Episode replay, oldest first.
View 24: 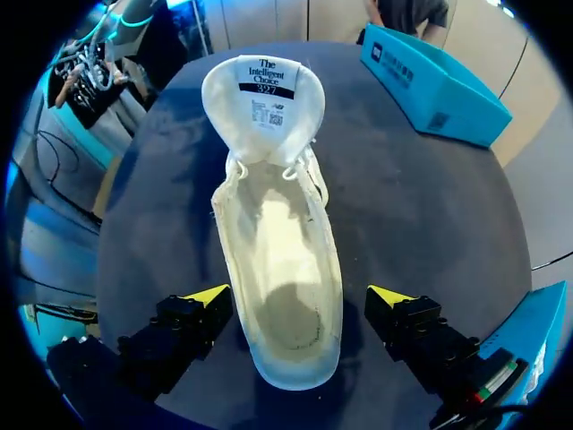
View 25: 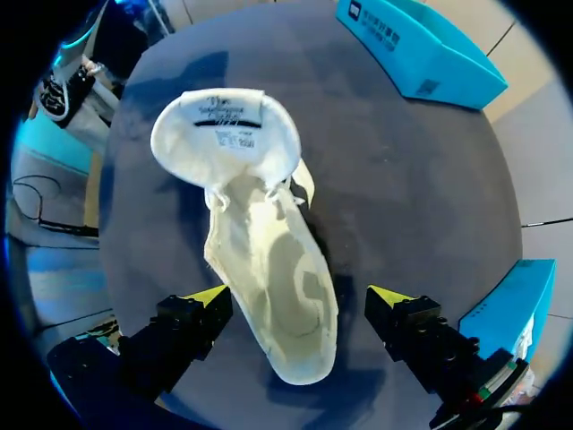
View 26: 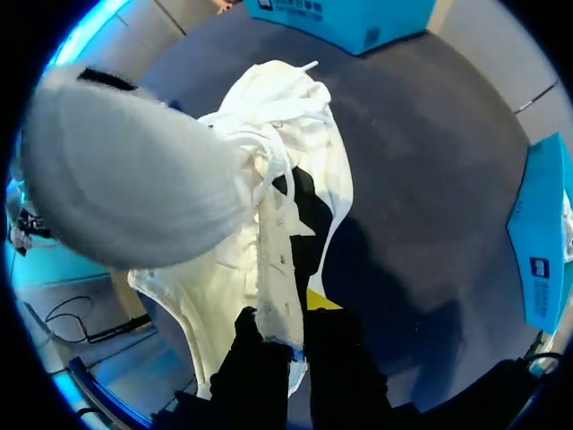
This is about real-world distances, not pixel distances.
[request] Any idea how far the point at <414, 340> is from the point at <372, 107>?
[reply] ~353 mm
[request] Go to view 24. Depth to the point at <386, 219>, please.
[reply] ~221 mm
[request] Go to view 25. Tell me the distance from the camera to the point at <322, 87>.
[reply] ~245 mm
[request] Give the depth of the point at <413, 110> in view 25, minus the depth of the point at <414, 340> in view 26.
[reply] 42 mm
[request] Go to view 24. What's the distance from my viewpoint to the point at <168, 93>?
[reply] ~366 mm
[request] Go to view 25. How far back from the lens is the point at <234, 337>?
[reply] ~207 mm
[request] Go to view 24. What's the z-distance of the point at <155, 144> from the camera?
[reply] ~281 mm
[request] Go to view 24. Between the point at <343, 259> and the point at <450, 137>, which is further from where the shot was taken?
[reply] the point at <450, 137>
